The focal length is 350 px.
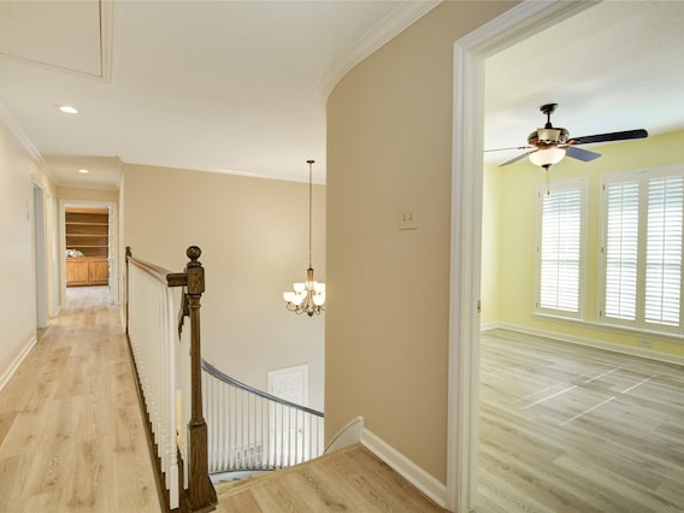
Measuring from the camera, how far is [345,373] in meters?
2.39

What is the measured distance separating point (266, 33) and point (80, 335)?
442cm

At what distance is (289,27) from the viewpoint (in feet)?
6.41

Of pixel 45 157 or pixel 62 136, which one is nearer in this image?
pixel 62 136

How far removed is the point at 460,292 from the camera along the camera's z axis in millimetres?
1589

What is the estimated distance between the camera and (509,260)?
5.52 meters

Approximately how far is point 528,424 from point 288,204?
4.57 metres

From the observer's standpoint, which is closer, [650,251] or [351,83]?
[351,83]

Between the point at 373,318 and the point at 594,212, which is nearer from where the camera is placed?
the point at 373,318

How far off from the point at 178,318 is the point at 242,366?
4278 millimetres

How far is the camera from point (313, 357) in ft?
20.8

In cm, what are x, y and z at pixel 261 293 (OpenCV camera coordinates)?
(-132, 60, 566)

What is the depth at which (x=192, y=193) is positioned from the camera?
501 centimetres

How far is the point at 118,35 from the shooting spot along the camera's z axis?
77.4 inches

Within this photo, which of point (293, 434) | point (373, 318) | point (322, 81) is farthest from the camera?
point (293, 434)

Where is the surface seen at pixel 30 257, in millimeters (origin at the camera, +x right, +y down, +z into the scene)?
(-3698, 8, 3971)

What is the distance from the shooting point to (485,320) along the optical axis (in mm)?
5481

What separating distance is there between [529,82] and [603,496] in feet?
8.92

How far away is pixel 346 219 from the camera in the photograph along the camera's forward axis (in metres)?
2.38

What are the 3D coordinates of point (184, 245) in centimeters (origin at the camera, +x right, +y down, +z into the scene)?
(-228, -16, 495)

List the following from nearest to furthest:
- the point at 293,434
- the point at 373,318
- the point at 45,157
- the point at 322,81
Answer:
the point at 373,318
the point at 322,81
the point at 45,157
the point at 293,434

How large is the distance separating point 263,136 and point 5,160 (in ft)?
7.83

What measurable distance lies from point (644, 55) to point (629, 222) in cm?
250
